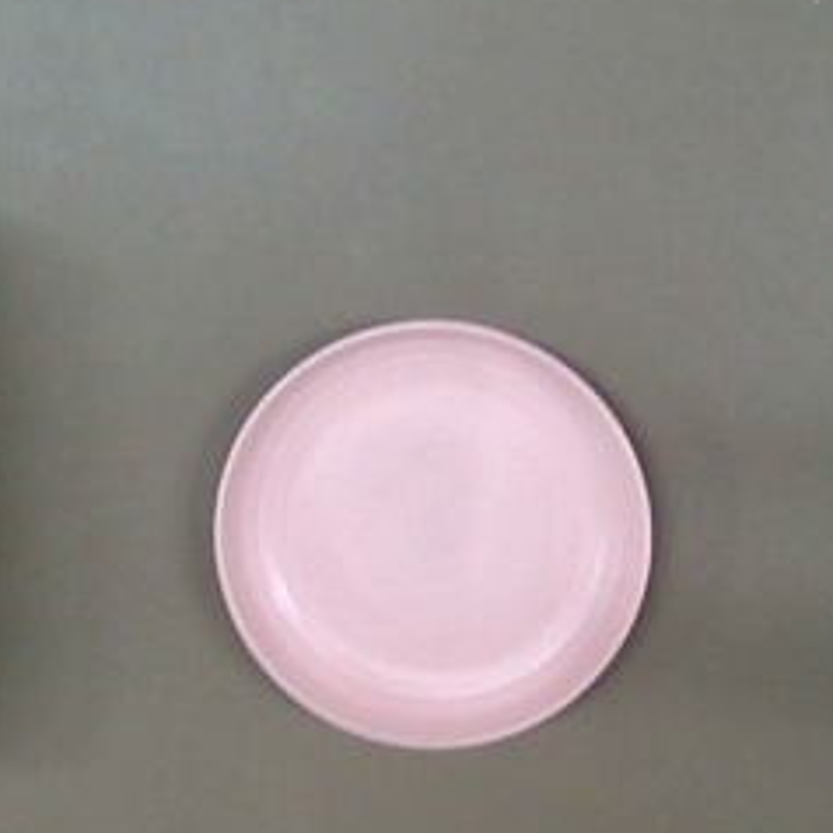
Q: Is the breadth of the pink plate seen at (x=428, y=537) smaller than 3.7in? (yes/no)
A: No
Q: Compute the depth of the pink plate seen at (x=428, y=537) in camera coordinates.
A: 0.64m
